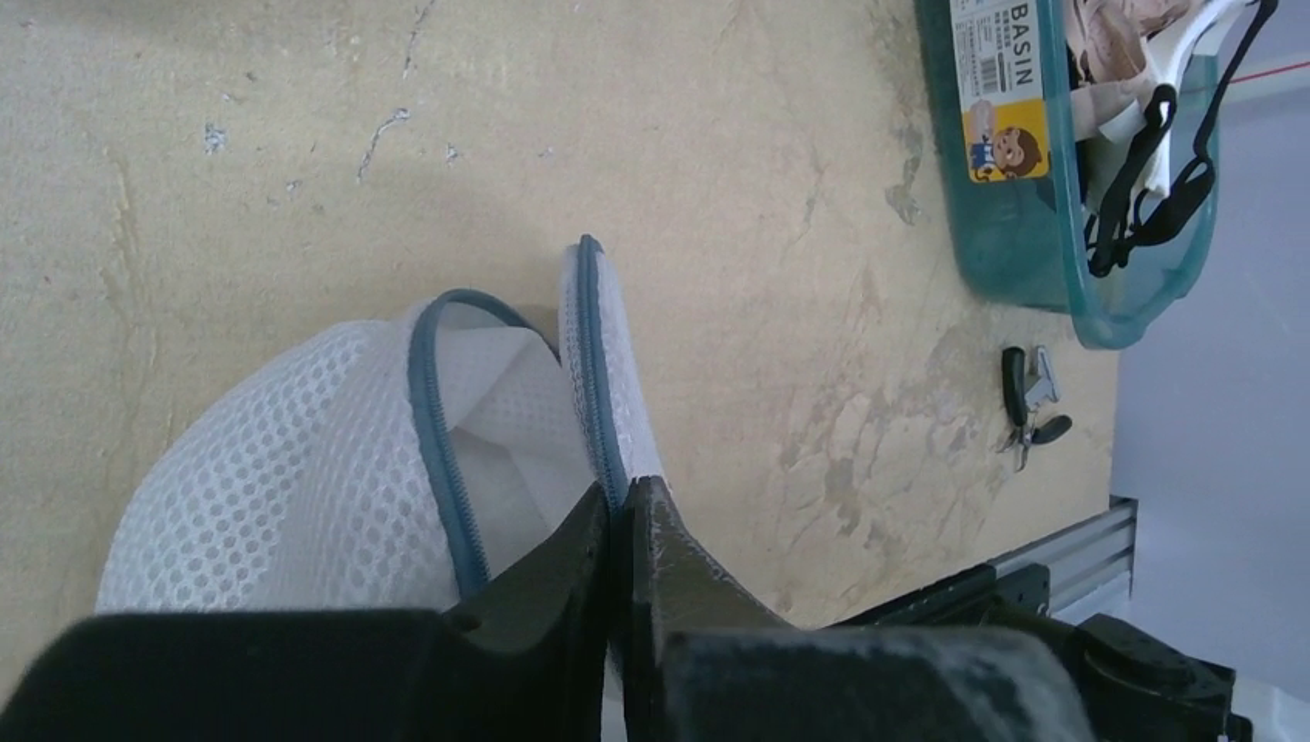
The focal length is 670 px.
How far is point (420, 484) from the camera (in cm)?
15.2
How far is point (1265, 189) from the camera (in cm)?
55.3
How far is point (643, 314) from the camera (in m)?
0.286
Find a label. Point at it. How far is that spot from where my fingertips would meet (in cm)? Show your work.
Where the fingertips would meet: pixel (629, 490), depth ≈ 14.8 cm
Label: pixel (998, 61), depth ≈ 35.0 cm
Ahead = object depth − fingertip depth = 35.0 − 14.8 = 20.2 cm
Right of the fingertips ≈ 18.5 cm
Down from the fingertips ≈ -19.3 cm
Straight-line distance = √(ahead² + right² + down²) = √(20.2² + 18.5² + (-19.3)²) = 33.5 cm
